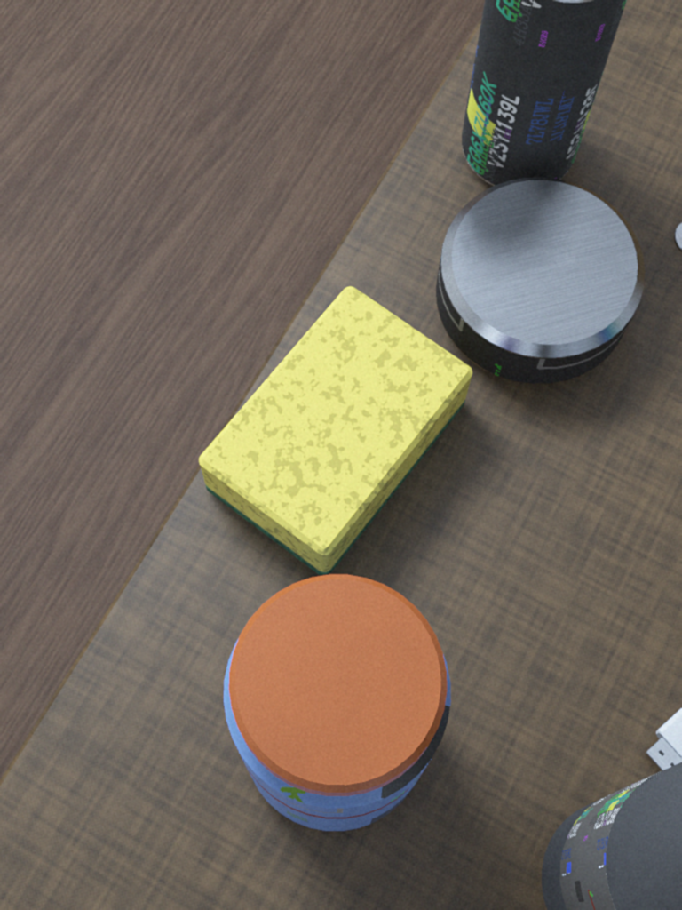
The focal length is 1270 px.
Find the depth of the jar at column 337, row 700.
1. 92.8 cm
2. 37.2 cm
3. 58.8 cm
2
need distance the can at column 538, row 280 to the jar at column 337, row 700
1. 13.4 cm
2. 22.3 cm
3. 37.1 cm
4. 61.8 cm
2
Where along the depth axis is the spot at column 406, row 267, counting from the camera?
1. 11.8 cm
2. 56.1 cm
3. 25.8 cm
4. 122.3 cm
2
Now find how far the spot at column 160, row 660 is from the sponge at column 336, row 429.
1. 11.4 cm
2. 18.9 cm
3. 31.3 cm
1
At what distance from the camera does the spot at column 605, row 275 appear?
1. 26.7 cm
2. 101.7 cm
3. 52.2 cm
3
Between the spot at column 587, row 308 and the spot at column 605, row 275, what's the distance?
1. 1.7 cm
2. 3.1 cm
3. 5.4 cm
1
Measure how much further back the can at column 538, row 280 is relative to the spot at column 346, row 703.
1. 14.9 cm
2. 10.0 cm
1
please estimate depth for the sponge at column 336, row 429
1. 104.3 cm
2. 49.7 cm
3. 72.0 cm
2
